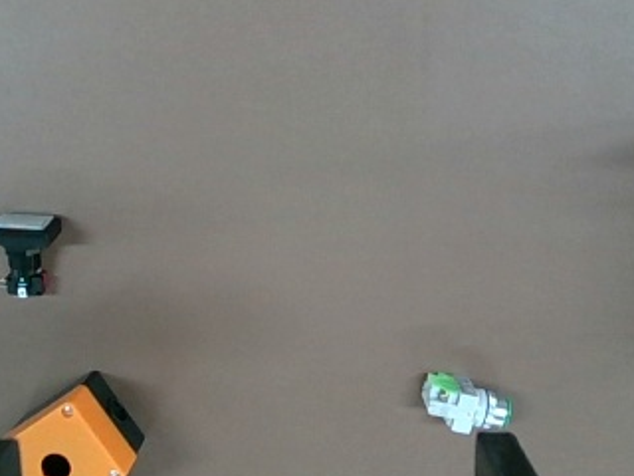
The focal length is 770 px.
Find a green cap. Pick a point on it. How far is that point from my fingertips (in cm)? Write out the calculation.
Where the fingertips would meet: at (253, 454), depth ≈ 16.4 cm
Green cap: at (466, 403), depth ≈ 56.2 cm
Ahead = object depth − fingertip depth = 56.2 − 16.4 = 39.8 cm
Right of the fingertips ≈ 13.2 cm
Down from the fingertips ≈ 11.4 cm
Total distance = √(ahead² + right² + down²) = √(39.8² + 13.2² + 11.4²) = 43.5 cm
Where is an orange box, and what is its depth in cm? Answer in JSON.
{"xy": [72, 447], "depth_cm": 54.5}
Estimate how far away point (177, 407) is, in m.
0.608
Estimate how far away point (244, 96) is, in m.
0.576
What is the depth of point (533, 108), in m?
0.571
